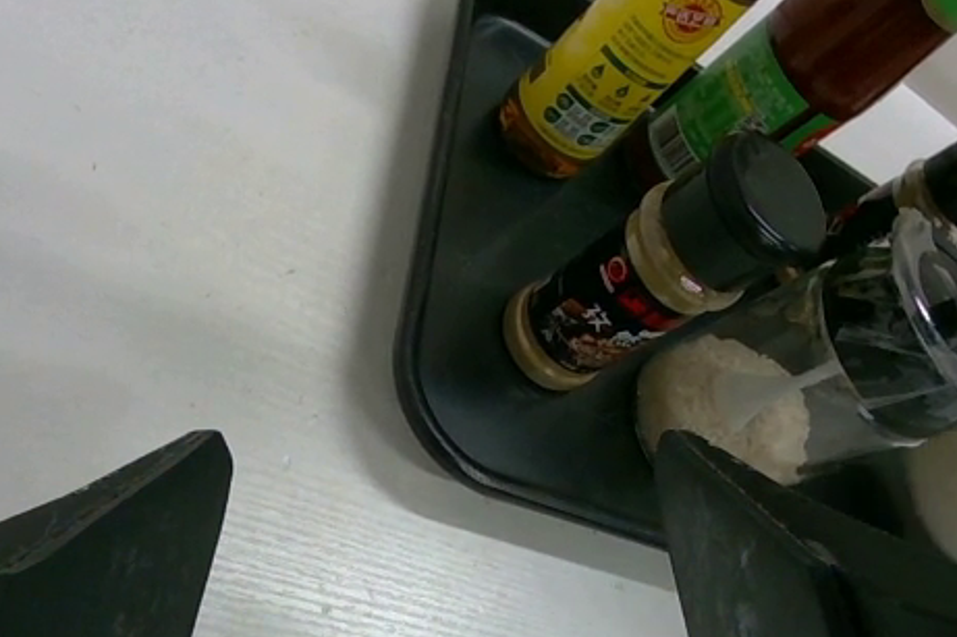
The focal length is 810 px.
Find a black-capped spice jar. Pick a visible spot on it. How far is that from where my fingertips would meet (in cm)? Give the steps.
Where the fingertips would meet: at (438, 450), depth ≈ 14.9 cm
Black-capped spice jar: at (713, 233), depth ≈ 21.2 cm
Ahead = object depth - fingertip depth = 21.2 - 14.9 = 6.3 cm
Right of the fingertips ≈ 7.0 cm
Down from the fingertips ≈ -5.0 cm
Straight-line distance = √(ahead² + right² + down²) = √(6.3² + 7.0² + (-5.0)²) = 10.7 cm
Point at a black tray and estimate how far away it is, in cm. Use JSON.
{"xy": [559, 453], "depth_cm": 27.9}
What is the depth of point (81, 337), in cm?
21.0
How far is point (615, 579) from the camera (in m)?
0.27
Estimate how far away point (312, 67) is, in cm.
28.6
